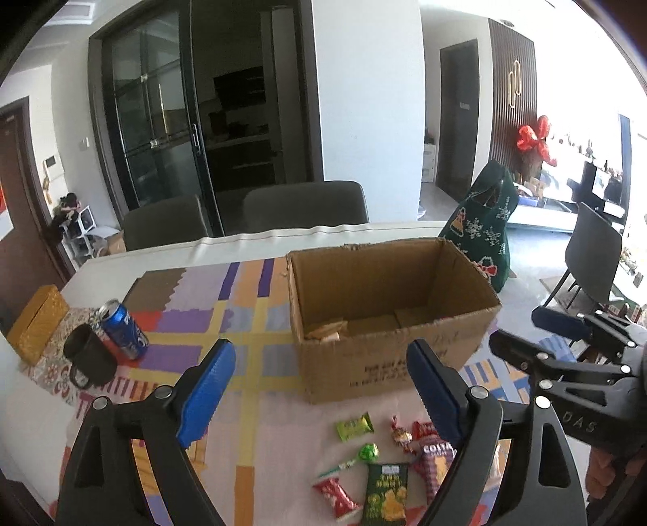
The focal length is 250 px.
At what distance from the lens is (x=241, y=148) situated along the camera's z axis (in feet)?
9.329

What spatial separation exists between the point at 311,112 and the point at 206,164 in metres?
0.719

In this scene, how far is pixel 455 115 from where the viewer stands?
2527mm

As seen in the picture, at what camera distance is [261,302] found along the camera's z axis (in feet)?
1.536

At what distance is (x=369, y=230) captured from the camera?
2.209 ft

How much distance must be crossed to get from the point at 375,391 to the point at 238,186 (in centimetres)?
338.5

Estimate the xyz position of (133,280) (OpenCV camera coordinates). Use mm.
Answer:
(-531, 14, 561)

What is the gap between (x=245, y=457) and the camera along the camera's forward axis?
241 millimetres

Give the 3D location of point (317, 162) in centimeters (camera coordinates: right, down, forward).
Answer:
(-1.7, -62.4, 127.2)

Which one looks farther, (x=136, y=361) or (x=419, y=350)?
(x=136, y=361)

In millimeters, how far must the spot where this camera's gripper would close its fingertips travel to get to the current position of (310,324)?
275

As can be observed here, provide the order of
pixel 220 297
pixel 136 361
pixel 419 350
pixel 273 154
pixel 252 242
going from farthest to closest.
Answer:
pixel 273 154
pixel 252 242
pixel 220 297
pixel 136 361
pixel 419 350

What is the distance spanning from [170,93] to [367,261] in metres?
1.643

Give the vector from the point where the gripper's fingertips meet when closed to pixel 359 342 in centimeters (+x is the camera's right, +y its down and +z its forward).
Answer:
(3.5, 2.5, 8.2)

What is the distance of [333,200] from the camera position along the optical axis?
706mm

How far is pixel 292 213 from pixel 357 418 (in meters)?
0.578

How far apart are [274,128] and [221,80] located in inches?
87.76

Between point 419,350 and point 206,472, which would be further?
point 206,472

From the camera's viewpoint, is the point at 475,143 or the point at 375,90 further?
the point at 475,143

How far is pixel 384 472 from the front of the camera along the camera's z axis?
0.692 feet

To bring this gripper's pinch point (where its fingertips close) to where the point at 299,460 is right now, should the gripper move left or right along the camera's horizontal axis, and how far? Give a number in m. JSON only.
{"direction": "left", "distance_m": 0.025}

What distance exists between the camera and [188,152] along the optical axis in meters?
1.296

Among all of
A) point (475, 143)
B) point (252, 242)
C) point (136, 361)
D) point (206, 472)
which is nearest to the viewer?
point (206, 472)

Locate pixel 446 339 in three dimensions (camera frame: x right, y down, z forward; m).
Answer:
(0.134, 0.069, 0.235)

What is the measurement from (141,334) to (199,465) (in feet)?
0.858

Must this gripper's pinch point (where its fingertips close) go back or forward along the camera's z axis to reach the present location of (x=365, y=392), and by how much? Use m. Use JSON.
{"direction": "forward", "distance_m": 0.162}

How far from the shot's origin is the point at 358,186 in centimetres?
70.1
